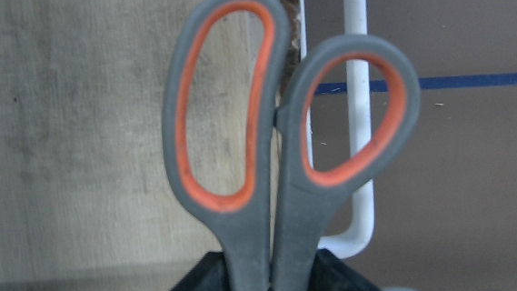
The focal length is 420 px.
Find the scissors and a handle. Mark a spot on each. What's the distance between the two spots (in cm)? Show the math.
Scissors: at (270, 281), depth: about 14.0 cm
Handle: at (237, 217), depth: about 13.3 cm
Difference in the image plane: about 2.5 cm
Depth difference = 14.0 - 13.3 = 0.7 cm
Straight-line distance = sqrt(difference in the image plane^2 + depth difference^2) = sqrt(2.5^2 + 0.7^2) = 2.6 cm
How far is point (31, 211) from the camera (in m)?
0.25
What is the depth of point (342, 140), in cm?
35.8
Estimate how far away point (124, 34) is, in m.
0.23
